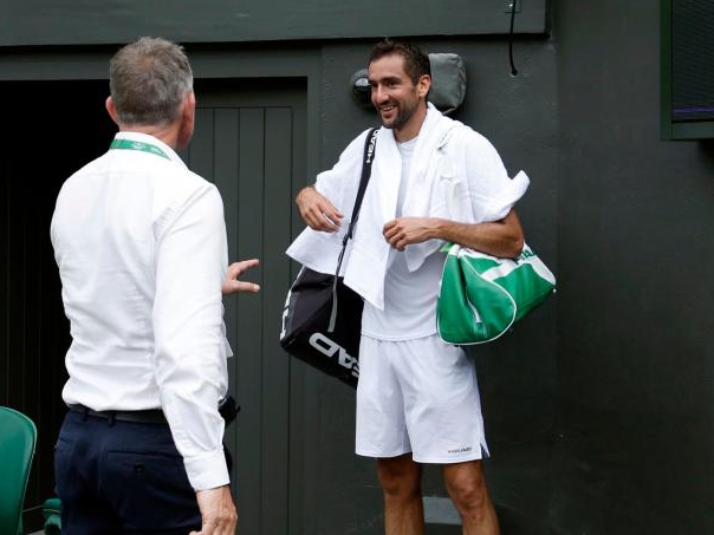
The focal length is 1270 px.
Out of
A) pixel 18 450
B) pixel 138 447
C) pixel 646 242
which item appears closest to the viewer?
pixel 138 447

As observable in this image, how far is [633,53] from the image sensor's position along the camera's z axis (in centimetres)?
507

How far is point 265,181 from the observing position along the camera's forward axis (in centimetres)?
599

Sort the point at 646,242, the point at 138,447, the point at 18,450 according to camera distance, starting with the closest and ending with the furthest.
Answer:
the point at 138,447, the point at 18,450, the point at 646,242

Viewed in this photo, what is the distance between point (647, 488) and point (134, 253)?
9.27ft

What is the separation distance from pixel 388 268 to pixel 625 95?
129 cm

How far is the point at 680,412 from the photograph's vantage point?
16.4ft

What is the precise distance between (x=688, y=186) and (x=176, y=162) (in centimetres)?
253

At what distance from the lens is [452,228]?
445cm

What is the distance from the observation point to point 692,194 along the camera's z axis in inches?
196

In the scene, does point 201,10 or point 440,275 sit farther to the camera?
point 201,10

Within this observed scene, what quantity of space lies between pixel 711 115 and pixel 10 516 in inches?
113

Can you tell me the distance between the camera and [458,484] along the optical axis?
15.2 ft

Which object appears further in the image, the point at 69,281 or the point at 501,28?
the point at 501,28

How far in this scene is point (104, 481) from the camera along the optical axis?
9.89 ft

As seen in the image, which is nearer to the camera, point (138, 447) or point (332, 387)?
point (138, 447)

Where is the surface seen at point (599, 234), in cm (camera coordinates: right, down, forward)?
(100, -14, 516)

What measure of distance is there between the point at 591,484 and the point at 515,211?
1176 mm

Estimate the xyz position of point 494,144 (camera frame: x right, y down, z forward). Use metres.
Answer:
(0.58, -0.52, 5.29)

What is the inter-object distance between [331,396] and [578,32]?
6.20 ft

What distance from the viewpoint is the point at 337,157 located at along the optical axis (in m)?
5.54

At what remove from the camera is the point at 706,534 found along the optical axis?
16.3 ft

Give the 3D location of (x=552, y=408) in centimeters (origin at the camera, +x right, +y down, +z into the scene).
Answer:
(81, 59, 527)
